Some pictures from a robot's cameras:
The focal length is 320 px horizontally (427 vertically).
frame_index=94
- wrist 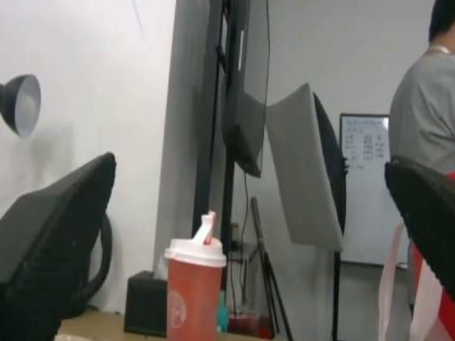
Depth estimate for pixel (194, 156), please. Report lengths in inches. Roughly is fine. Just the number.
45

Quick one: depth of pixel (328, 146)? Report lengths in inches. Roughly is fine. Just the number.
70

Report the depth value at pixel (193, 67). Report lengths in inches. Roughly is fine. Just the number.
44

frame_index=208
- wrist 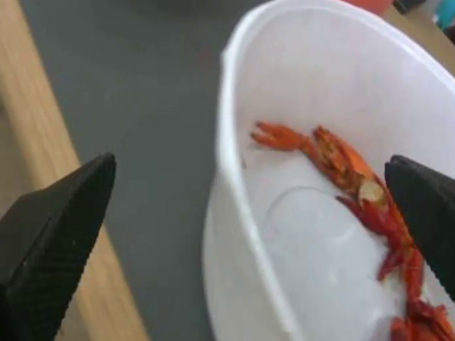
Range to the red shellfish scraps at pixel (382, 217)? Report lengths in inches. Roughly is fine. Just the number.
10

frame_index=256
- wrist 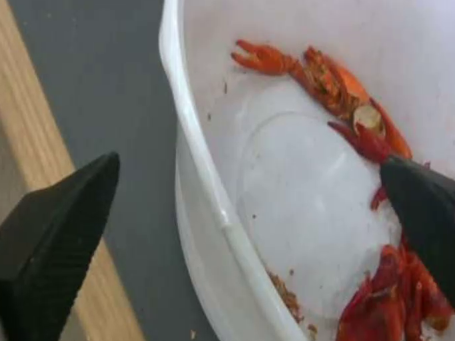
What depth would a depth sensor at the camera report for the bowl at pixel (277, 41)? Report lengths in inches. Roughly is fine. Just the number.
9

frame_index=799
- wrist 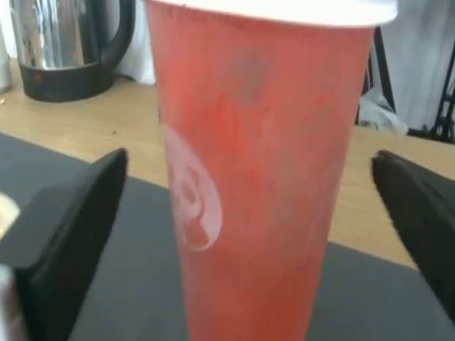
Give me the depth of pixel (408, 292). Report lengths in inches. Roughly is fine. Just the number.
10

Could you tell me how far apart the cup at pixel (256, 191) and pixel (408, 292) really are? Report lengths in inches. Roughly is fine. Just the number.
9

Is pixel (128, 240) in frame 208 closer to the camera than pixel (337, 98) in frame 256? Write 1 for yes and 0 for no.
1

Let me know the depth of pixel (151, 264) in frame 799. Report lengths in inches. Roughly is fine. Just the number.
11

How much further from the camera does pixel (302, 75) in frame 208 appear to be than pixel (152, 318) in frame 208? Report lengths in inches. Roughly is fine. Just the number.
2

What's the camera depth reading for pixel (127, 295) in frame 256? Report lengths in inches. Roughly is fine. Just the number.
6

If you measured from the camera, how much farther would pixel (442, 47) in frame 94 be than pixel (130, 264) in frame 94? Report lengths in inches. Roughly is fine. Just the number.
8

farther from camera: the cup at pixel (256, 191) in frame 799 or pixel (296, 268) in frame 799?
pixel (296, 268) in frame 799

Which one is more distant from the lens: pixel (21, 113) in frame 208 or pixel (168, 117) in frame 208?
pixel (168, 117) in frame 208

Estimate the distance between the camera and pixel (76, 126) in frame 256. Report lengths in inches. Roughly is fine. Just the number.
7

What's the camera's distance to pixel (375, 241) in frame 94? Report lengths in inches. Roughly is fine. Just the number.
103

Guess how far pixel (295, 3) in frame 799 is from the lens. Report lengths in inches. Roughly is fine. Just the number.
3

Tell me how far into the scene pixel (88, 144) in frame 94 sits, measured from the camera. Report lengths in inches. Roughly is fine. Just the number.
37

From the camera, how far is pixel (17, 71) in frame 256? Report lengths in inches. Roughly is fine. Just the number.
7

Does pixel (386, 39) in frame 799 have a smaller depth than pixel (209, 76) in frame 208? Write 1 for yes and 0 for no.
0

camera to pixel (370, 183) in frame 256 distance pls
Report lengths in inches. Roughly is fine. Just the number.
9

